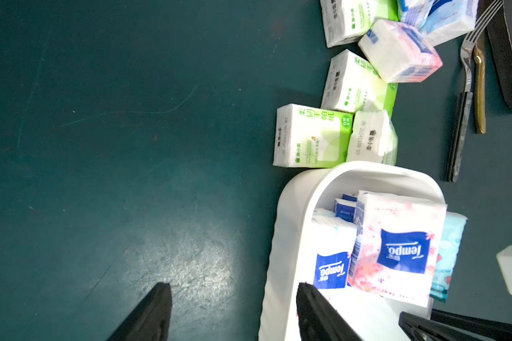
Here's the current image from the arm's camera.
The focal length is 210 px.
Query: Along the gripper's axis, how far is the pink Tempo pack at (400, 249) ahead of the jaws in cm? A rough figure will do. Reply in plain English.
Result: Estimated 6cm.
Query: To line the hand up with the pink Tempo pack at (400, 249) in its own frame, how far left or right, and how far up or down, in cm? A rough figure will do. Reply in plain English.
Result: Go 13cm to the right and 4cm down.
